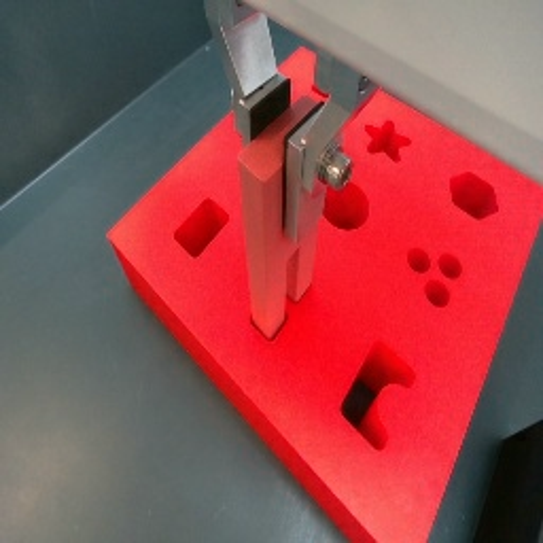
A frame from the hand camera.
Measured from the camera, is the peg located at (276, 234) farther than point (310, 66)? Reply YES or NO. NO.
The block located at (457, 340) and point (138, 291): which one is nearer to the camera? The block located at (457, 340).
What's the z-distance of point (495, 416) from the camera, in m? 0.225 metres.
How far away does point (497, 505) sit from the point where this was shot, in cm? 19.0 centimetres.
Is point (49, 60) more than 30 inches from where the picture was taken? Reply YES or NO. NO.
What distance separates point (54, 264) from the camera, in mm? 275 millimetres.
